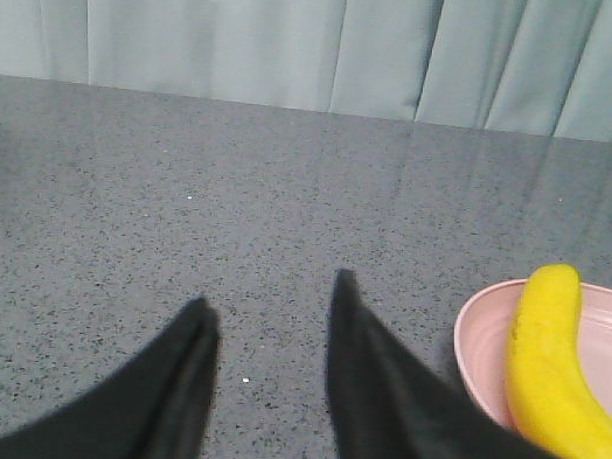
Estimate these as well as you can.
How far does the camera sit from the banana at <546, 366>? 319 mm
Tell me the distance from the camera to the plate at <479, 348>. 366 mm
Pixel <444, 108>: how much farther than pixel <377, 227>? 257 mm
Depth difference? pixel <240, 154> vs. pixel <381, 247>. 127 mm
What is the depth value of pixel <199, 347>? 102 mm
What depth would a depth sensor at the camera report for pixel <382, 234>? 495 mm
